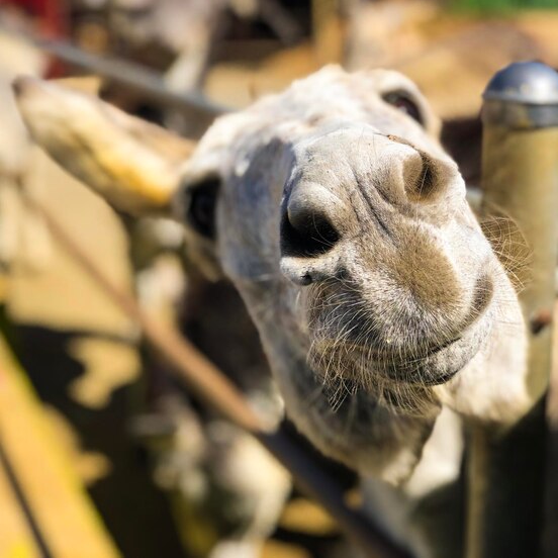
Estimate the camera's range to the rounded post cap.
Depth: 92 cm.
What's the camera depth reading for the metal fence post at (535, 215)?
The depth is 95 cm.
